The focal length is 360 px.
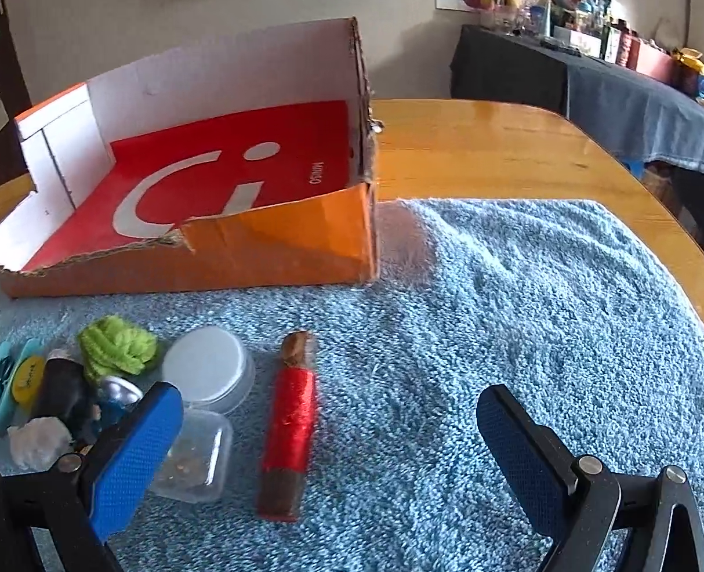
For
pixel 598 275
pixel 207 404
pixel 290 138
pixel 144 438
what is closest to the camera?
pixel 144 438

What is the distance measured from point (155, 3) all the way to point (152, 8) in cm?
2.3

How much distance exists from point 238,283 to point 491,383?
124 mm

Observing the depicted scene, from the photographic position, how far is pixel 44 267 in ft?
0.44

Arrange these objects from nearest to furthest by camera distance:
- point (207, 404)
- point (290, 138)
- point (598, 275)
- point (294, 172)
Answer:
point (207, 404) < point (598, 275) < point (294, 172) < point (290, 138)

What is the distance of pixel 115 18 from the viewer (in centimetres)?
82.1

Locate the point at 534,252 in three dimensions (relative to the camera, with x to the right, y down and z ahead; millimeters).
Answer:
(104, -19, 184)

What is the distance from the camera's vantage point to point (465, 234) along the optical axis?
19.3 centimetres

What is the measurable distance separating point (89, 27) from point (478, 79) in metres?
1.44

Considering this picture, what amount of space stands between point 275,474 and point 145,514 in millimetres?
58

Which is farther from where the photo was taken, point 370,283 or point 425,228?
point 425,228

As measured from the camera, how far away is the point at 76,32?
80.7 cm

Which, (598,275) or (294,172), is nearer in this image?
(598,275)

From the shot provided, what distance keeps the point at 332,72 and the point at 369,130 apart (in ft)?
0.45

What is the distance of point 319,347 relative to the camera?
149 mm

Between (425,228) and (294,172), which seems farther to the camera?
(294,172)

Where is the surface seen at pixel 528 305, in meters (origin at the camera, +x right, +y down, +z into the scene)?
(0.085, 0.009, 0.158)

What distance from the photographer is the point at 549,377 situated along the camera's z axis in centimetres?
12.9

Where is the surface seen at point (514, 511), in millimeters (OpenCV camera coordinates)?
(56, 76, 94)

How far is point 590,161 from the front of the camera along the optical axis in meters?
0.28

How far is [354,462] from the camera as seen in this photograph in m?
0.11

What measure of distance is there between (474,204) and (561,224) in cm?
6.1

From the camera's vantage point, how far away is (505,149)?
0.960ft
